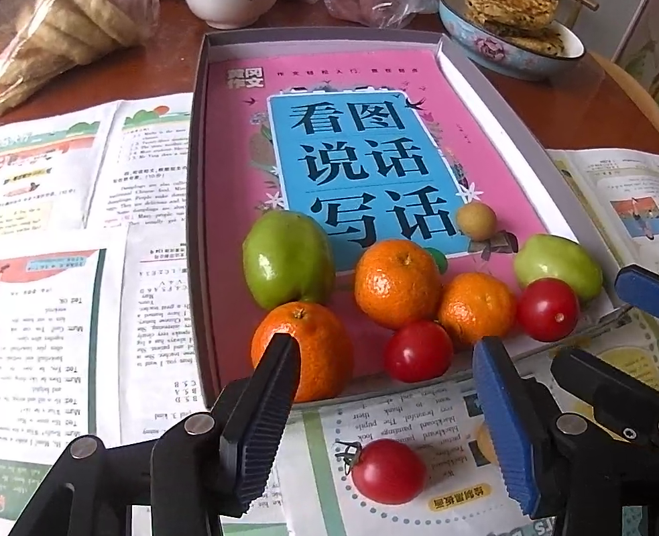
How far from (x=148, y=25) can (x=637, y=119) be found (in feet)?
1.94

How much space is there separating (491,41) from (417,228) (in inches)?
9.85

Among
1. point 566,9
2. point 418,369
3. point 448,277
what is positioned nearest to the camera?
point 418,369

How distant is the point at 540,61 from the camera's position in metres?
0.34

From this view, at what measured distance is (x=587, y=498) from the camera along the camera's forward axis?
0.05m

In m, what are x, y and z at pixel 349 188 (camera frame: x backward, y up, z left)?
(-0.252, 0.049, -0.012)

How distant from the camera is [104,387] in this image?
0.18 m

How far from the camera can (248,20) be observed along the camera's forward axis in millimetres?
378

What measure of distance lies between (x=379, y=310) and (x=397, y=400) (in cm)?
4.8

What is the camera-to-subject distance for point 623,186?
302 millimetres

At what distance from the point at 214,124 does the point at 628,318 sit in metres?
0.32

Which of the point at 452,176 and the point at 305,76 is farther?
the point at 305,76

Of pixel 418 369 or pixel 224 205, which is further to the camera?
pixel 224 205

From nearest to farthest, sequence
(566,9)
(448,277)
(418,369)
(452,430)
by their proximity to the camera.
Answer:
(418,369), (452,430), (448,277), (566,9)

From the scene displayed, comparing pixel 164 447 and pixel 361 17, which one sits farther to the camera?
pixel 361 17

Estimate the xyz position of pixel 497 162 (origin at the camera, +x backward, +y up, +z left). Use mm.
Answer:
(-282, 78, -123)

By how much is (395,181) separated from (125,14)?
0.32 metres

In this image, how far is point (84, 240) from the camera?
227 millimetres

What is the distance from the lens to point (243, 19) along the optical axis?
373 millimetres

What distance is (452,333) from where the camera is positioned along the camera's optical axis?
18.3cm

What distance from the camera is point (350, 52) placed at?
34.4 cm

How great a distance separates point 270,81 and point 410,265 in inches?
8.59

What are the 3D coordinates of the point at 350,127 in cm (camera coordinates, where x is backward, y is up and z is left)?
(-28.9, 10.2, -1.4)
